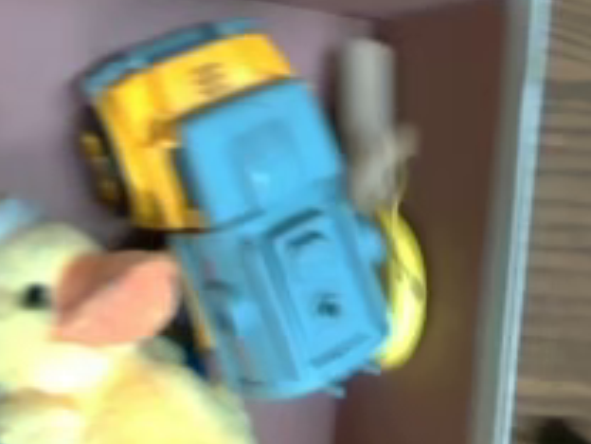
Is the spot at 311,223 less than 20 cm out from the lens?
nope
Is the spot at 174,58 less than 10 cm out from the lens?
nope
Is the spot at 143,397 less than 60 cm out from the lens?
yep
